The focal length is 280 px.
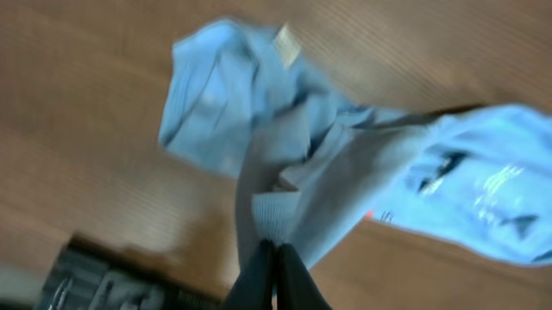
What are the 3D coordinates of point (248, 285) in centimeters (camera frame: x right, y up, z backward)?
(-0.6, -2.9, -6.3)

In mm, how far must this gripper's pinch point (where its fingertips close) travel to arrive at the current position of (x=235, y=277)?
267

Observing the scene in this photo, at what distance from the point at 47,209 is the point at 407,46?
16.49 inches

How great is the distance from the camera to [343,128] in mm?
296

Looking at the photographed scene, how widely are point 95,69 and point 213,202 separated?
0.177 meters

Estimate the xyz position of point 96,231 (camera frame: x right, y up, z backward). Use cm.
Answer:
(-19.7, -8.2, -30.3)

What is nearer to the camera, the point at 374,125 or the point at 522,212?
the point at 374,125

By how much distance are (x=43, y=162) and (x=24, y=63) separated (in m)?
0.096

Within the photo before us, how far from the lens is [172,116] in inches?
11.20

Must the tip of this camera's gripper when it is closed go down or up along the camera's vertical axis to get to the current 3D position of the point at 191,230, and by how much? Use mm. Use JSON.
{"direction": "down", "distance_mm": 50}

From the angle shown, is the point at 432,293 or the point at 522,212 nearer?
the point at 522,212

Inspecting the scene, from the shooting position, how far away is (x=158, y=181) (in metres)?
0.299

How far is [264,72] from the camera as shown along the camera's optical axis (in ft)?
0.921

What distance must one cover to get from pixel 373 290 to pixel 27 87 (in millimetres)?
446

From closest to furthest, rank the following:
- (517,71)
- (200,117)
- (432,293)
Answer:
(200,117)
(517,71)
(432,293)

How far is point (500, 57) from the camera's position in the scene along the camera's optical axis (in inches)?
12.20

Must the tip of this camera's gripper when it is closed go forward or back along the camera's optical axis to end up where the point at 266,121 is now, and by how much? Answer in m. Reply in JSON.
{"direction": "forward", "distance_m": 0.192}

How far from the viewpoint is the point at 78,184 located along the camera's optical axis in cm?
29.1

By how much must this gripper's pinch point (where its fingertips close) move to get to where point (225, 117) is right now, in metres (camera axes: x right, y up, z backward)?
(-0.052, 0.073, -0.191)

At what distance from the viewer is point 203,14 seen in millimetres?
269

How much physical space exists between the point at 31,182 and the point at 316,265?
32.4cm

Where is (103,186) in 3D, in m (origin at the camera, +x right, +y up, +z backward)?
(-0.184, -0.032, -0.294)

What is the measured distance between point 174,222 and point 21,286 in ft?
0.595

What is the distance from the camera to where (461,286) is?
372 mm

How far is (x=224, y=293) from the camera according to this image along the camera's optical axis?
0.336 meters

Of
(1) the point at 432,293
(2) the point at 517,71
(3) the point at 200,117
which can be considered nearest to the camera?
(3) the point at 200,117

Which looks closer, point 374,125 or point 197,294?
point 374,125
